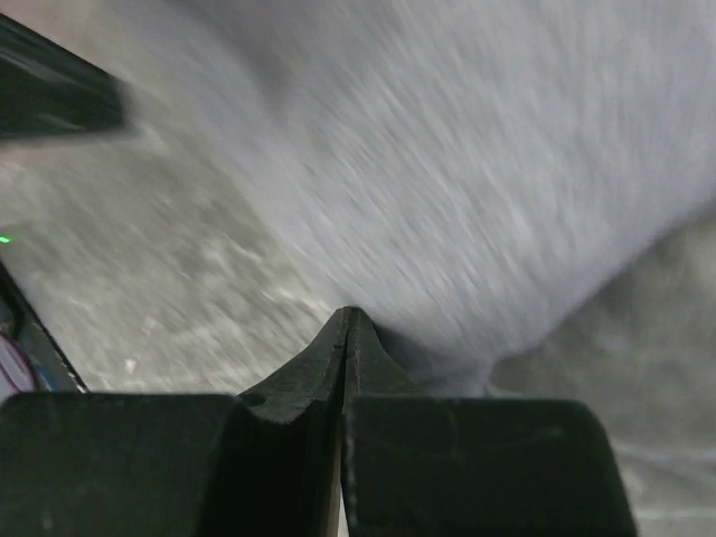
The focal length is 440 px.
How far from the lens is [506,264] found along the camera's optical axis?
11.0cm

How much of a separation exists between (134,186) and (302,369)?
0.216 metres

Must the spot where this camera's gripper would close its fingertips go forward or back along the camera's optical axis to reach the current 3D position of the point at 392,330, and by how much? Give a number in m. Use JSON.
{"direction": "back", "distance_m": 0.020}

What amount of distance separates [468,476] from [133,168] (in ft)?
0.887

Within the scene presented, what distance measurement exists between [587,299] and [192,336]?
22.6 centimetres

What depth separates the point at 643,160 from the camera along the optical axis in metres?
0.095

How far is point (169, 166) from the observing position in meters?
0.230

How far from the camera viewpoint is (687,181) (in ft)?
0.311

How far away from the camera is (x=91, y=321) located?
0.360 meters

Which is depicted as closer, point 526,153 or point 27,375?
point 526,153

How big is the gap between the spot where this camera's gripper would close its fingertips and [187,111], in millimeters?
136

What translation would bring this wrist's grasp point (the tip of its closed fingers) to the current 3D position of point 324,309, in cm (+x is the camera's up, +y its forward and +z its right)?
(-0.1, 4.8, -1.3)

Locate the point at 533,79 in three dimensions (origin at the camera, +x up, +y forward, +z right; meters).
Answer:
(0.043, 0.101, 0.039)

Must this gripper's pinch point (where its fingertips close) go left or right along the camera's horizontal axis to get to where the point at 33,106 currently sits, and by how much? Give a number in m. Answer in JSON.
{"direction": "left", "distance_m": 0.068}

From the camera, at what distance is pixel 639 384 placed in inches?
5.18

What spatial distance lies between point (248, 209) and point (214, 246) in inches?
1.51

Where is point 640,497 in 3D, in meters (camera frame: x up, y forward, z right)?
(-0.076, 0.143, 0.090)

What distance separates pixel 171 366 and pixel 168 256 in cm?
8.9

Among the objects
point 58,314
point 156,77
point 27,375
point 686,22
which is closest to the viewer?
point 686,22

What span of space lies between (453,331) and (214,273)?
15.9 cm

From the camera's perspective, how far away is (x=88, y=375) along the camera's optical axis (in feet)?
1.327

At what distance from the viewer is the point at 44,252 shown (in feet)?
1.215

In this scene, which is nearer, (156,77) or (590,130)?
(590,130)

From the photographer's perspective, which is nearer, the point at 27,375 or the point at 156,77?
the point at 156,77

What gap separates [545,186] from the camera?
10.3 centimetres

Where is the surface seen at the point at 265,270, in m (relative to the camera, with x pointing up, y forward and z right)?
(-0.002, 0.213, -0.049)

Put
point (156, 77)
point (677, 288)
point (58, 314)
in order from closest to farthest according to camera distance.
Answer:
point (677, 288)
point (156, 77)
point (58, 314)
